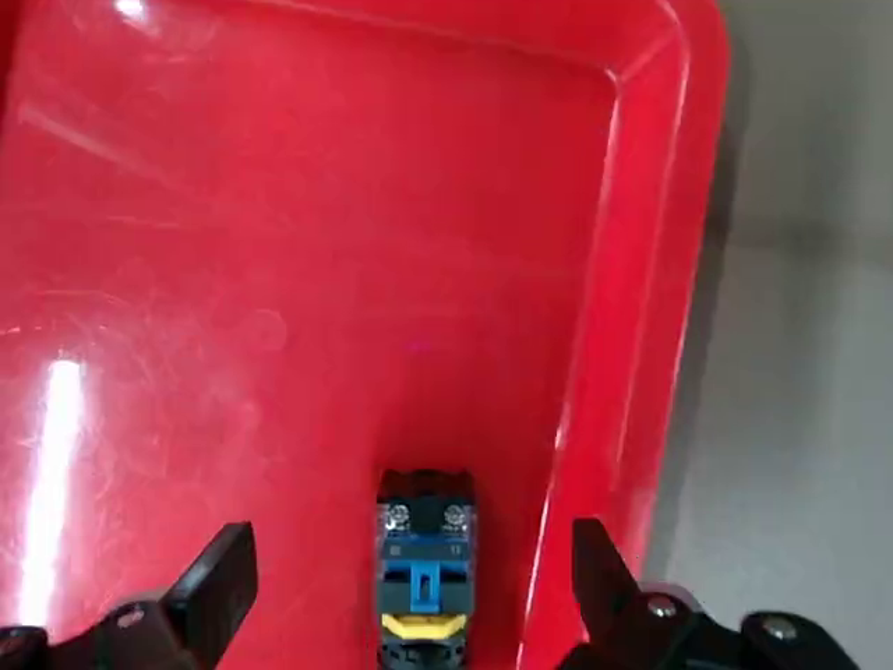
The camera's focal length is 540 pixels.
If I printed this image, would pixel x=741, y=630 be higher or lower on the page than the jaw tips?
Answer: lower
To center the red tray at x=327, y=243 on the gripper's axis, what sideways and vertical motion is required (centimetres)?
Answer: 3.3 centimetres to the left / 8.3 centimetres up
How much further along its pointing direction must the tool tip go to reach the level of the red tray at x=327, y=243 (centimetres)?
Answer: 4.1 centimetres
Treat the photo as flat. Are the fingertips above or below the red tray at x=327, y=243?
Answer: below
